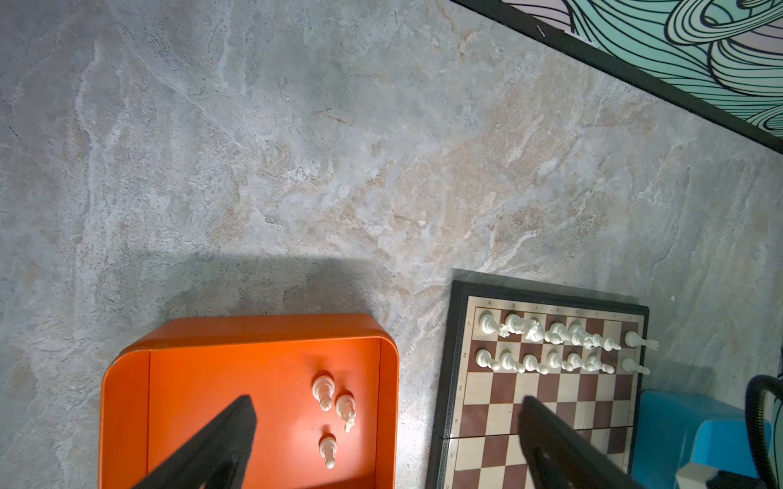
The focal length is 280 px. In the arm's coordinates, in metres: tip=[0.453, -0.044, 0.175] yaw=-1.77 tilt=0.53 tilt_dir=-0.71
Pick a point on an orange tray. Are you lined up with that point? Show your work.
Orange tray: at (205, 360)
Spot straight below the gripper: (333, 309)
Error right in the picture ≈ -0.103 m
Error up in the picture ≈ -0.033 m
Picture right, in the arm's axes = (cos(yaw), sin(yaw)) = (cos(-1.77), sin(-1.77)) = (-0.198, -0.980)
Picture up, in the arm's axes = (-sin(yaw), cos(yaw)) = (0.980, -0.198)
Move = error right × picture right + error up × picture up = -0.103 × (-0.198, -0.980) + (-0.033) × (0.980, -0.198) = (-0.012, 0.107) m
Goal = tip + move = (0.453, -0.044) + (-0.012, 0.107) = (0.441, 0.063) m
Distance to move = √((-0.012)² + 0.107²) = 0.108 m
Lined up (within 0.02 m)? 0.108 ≥ 0.02, so no
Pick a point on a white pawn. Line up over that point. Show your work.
White pawn: at (634, 340)
Spot straight below the gripper: (333, 309)
Error right in the picture ≈ 0.367 m
Error up in the picture ≈ -0.055 m
Picture right, in the arm's axes = (cos(yaw), sin(yaw)) = (cos(-1.77), sin(-1.77)) = (-0.198, -0.980)
Picture up, in the arm's axes = (-sin(yaw), cos(yaw)) = (0.980, -0.198)
Move = error right × picture right + error up × picture up = 0.367 × (-0.198, -0.980) + (-0.055) × (0.980, -0.198) = (-0.127, -0.349) m
Goal = tip + move = (0.453, -0.044) + (-0.127, -0.349) = (0.326, -0.393) m
Distance to move = √((-0.127)² + (-0.349)²) = 0.371 m
Already lined up (within 0.02 m)? 0.371 ≥ 0.02, so no
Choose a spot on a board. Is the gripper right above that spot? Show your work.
Board: at (477, 457)
Spot straight below the gripper: (333, 309)
Error right in the picture ≈ 0.147 m
Error up in the picture ≈ -0.152 m
Picture right, in the arm's axes = (cos(yaw), sin(yaw)) = (cos(-1.77), sin(-1.77)) = (-0.198, -0.980)
Picture up, in the arm's axes = (-sin(yaw), cos(yaw)) = (0.980, -0.198)
Move = error right × picture right + error up × picture up = 0.147 × (-0.198, -0.980) + (-0.152) × (0.980, -0.198) = (-0.178, -0.114) m
Goal = tip + move = (0.453, -0.044) + (-0.178, -0.114) = (0.275, -0.158) m
Distance to move = √((-0.178)² + (-0.114)²) = 0.211 m
Lined up (within 0.02 m)? 0.211 ≥ 0.02, so no
